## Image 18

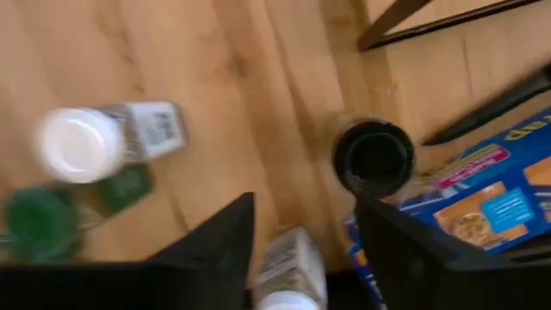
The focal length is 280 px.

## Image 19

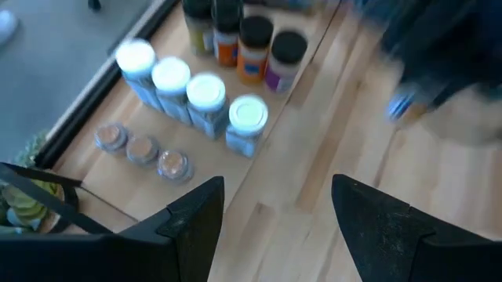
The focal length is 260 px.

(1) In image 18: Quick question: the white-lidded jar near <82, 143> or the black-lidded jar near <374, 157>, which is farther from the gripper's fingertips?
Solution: white-lidded jar
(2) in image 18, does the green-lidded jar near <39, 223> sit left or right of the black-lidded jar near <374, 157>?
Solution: left
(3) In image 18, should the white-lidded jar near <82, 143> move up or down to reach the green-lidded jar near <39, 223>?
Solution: down
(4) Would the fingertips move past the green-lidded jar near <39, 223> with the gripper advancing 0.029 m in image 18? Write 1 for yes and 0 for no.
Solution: 0
